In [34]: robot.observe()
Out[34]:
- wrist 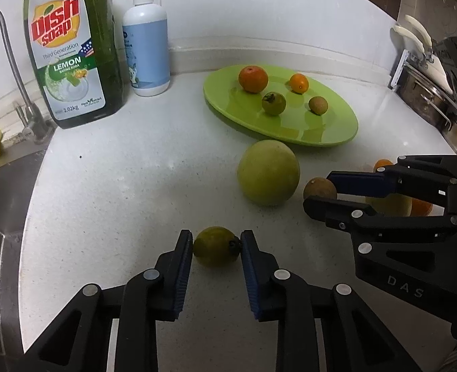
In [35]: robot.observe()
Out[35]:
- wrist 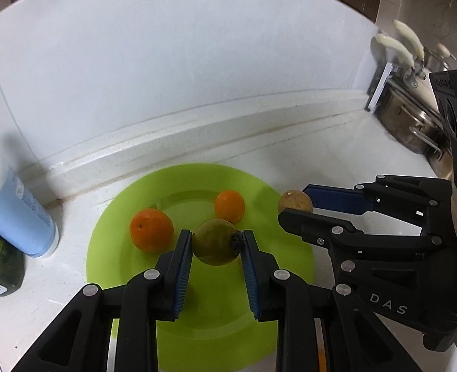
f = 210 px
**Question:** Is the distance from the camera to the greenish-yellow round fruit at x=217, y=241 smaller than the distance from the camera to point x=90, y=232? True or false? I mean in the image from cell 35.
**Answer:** true

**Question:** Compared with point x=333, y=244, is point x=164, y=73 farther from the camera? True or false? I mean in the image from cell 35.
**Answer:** true

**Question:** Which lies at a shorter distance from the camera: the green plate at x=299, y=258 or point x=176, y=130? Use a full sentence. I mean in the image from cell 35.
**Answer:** Weighing the green plate at x=299, y=258 against point x=176, y=130 for camera distance, the nearer is the green plate at x=299, y=258.

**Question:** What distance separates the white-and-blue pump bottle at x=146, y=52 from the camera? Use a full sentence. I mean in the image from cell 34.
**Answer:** The range from the camera to the white-and-blue pump bottle at x=146, y=52 is 20.7 cm.

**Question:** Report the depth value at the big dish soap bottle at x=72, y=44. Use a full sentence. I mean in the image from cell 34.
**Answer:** The z-distance from the camera to the big dish soap bottle at x=72, y=44 is 13.3 cm.

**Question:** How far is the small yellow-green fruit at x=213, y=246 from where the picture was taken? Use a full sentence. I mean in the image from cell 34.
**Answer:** The depth of the small yellow-green fruit at x=213, y=246 is 10.5 cm.

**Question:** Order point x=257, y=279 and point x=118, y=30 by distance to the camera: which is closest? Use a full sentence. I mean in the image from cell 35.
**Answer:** When point x=257, y=279 and point x=118, y=30 are compared by distance to the camera, the closer is point x=257, y=279.

